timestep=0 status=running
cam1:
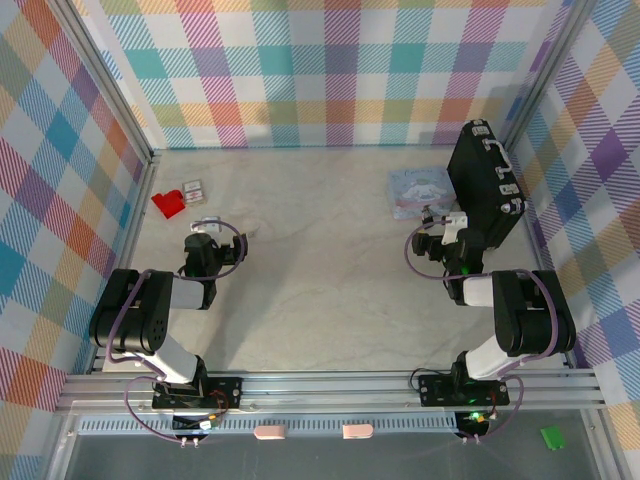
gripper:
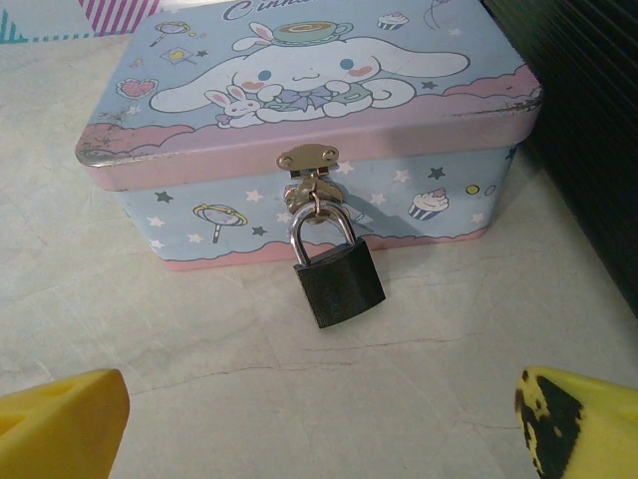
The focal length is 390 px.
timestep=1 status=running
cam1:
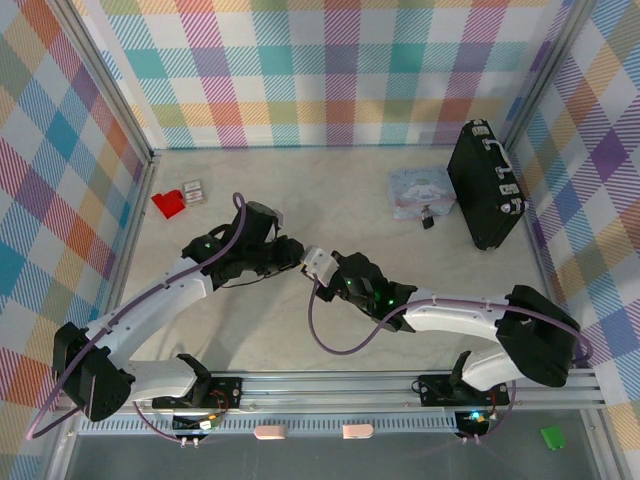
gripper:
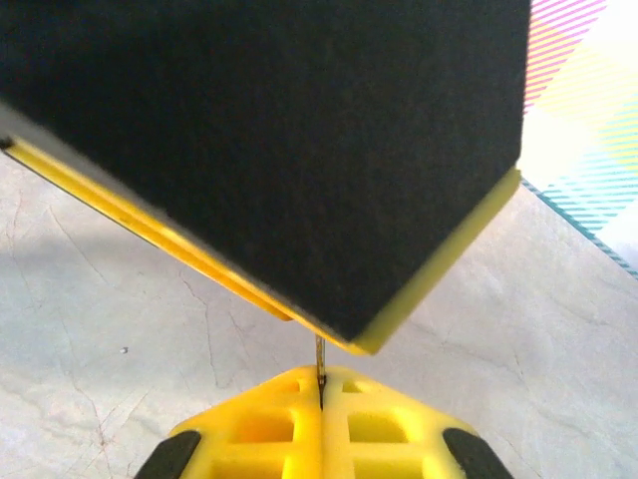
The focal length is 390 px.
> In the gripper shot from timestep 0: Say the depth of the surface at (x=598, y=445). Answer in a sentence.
The camera is 6.7 cm from the surface at (x=598, y=445).
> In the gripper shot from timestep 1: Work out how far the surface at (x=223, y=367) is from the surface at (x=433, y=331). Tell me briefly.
Roughly 17.2 cm in a straight line.
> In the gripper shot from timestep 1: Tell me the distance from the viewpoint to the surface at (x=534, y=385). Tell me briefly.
Looks like 31.4 cm.
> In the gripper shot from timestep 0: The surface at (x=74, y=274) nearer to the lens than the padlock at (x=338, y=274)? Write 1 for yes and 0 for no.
0
